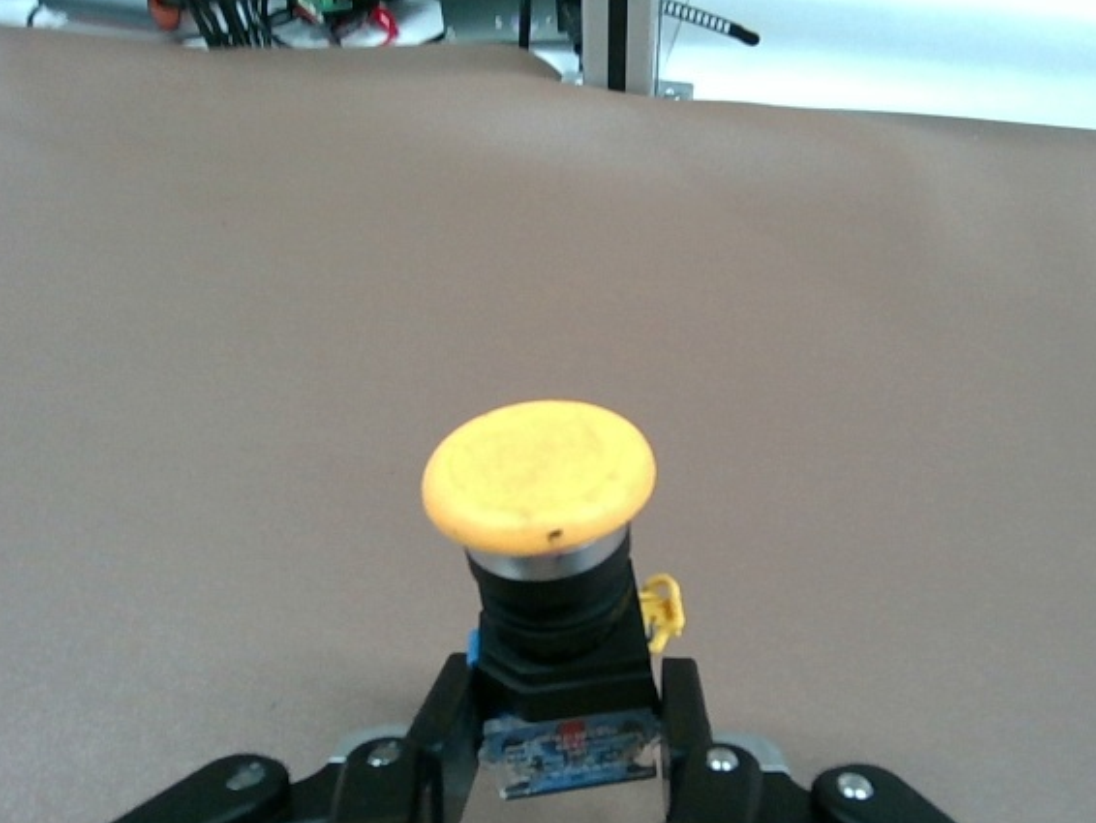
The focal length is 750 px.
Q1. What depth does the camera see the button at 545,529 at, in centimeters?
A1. 11.4 cm.

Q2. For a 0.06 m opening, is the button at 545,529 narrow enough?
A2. yep

